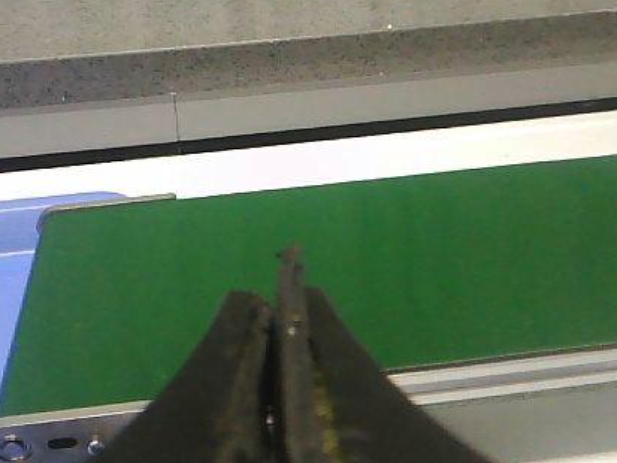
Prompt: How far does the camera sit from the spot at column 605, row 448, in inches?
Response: 15

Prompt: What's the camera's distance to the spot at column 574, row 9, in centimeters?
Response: 60

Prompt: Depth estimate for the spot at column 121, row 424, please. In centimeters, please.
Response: 31

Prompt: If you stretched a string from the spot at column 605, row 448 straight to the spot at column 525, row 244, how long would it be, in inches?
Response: 4

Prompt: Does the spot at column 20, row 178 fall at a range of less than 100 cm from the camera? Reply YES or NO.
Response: YES

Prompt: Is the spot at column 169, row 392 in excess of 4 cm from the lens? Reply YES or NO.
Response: YES

